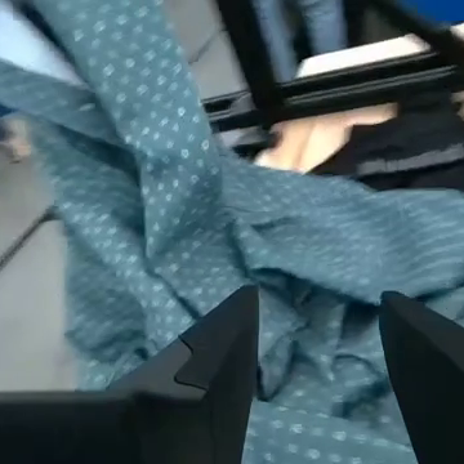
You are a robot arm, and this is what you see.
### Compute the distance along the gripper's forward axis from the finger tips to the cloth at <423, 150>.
Approx. 23.7 centimeters.

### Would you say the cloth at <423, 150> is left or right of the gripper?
Right.

